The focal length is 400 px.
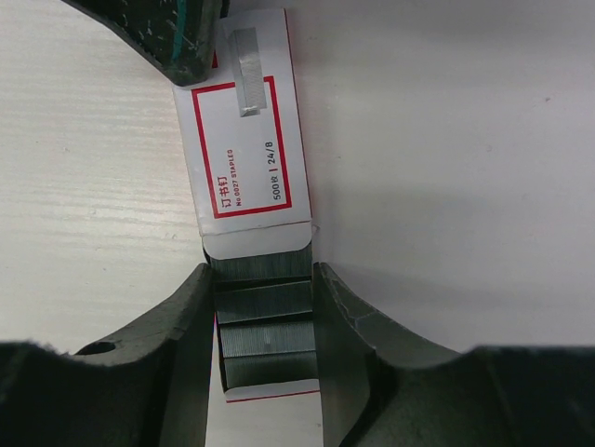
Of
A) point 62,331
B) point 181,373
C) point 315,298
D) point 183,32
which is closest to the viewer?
point 181,373

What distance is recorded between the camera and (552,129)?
0.15m

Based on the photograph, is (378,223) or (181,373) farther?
(378,223)

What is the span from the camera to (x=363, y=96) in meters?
0.14

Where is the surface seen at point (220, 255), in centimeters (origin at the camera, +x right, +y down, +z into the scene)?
(-2.7, 1.1, 14.0)

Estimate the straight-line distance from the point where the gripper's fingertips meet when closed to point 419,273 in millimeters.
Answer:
59

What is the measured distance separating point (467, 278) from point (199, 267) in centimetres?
10.1

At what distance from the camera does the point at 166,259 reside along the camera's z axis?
150 millimetres

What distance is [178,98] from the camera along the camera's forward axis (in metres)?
0.13

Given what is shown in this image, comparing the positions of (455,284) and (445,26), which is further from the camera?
(455,284)

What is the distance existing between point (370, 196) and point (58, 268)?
0.12 metres

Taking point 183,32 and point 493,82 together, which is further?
point 493,82

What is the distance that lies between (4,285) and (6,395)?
15.0cm

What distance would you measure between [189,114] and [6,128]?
7.0 cm

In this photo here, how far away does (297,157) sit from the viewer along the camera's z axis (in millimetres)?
134

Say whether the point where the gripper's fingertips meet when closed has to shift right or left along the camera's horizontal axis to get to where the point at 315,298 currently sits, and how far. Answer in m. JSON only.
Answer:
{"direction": "right", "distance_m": 0.018}

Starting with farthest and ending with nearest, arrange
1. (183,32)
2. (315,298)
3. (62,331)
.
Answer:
(62,331)
(315,298)
(183,32)

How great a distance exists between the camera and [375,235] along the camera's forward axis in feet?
0.50

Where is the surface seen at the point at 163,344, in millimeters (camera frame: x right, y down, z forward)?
(-25, 23, 74)

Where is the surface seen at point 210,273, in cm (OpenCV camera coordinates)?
(-2.9, 1.6, 13.1)

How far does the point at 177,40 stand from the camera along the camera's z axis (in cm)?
10.2

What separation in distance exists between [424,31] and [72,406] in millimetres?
143

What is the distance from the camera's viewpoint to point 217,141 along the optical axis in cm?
13.0

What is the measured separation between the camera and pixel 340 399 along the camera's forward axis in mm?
85

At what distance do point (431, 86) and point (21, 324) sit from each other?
18.0cm

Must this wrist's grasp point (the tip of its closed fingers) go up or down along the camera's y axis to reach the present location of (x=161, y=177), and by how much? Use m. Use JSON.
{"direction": "up", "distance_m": 0.034}

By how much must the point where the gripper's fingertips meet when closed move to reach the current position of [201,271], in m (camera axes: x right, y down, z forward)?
(-0.019, -0.002, -0.019)
